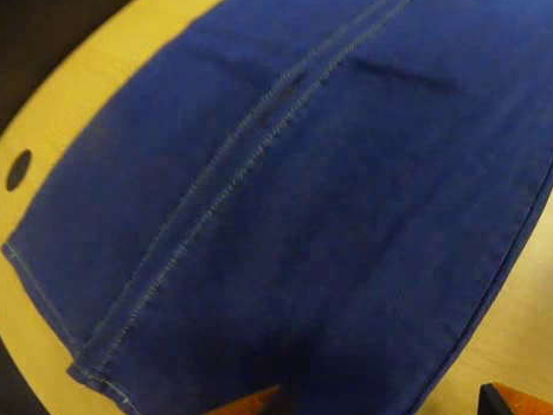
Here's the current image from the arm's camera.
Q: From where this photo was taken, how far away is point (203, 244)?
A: 224 mm, roughly.
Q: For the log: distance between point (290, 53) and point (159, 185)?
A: I get 147 mm.
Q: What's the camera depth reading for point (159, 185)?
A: Depth: 261 mm.
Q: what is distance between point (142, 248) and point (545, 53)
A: 321 mm
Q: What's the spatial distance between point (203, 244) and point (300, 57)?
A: Around 169 mm.
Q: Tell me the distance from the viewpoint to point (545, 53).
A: That's 204 mm.
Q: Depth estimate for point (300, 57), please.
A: I'd estimate 268 mm.
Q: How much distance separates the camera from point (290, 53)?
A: Roughly 273 mm.
